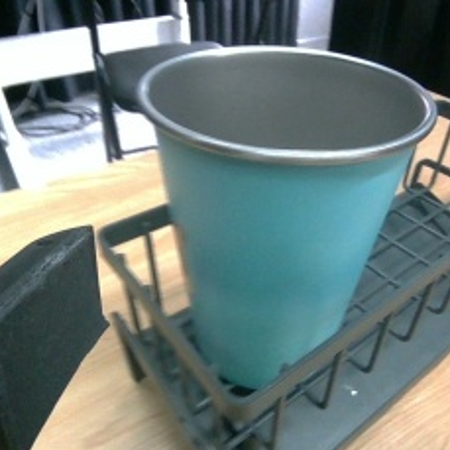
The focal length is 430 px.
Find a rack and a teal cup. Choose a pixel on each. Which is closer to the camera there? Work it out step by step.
Rack: at (301, 405), depth ≈ 19.5 cm
Teal cup: at (293, 124), depth ≈ 16.9 cm
Comparison: 16.9 < 19.5
Answer: teal cup
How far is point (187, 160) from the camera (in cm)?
10.6
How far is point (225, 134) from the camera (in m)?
0.17
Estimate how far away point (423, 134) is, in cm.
10.7
